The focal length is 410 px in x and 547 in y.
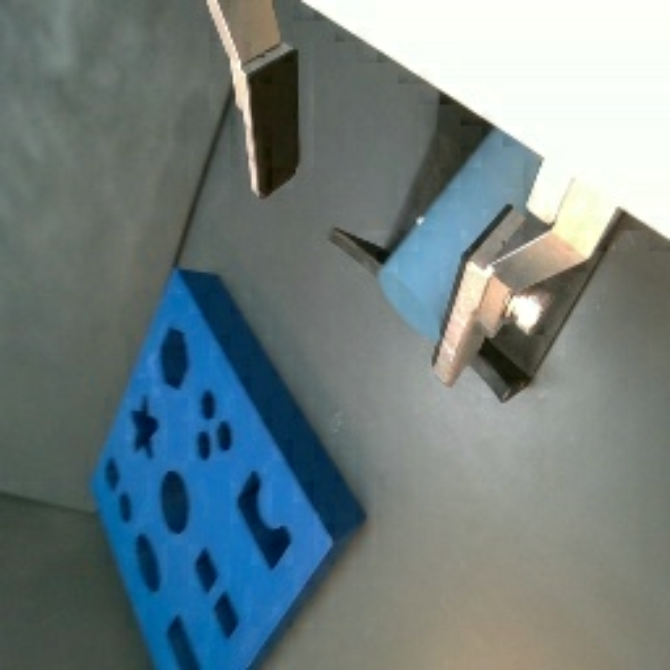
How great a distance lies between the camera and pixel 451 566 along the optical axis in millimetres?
281

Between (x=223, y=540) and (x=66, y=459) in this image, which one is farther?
(x=66, y=459)

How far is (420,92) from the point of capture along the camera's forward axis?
0.294 meters

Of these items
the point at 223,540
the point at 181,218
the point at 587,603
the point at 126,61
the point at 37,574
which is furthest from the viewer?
the point at 37,574

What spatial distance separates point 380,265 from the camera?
246 millimetres

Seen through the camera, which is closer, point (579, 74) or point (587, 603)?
point (579, 74)

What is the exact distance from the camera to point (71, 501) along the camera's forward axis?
518mm

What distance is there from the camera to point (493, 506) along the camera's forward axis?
0.872ft

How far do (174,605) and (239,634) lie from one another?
0.275 feet

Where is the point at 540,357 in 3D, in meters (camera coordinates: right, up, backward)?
(0.128, -0.009, -0.244)

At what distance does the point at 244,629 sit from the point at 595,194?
0.329 meters

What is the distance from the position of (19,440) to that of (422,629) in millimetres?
475

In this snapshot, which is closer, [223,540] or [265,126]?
[265,126]

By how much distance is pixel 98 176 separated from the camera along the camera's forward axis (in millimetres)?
399

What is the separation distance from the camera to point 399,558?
0.991 ft

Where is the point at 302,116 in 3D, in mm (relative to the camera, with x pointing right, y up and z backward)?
(-21, 144, -353)

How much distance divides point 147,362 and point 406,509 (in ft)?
0.850

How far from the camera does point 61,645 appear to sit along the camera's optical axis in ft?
1.418

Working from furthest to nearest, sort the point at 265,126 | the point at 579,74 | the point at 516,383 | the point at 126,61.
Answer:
the point at 126,61
the point at 516,383
the point at 265,126
the point at 579,74

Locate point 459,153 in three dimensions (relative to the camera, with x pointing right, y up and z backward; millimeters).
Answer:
(88, 92, -271)

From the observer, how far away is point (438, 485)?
11.26 inches

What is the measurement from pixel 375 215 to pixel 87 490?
452 mm

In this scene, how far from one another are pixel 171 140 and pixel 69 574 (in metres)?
0.392
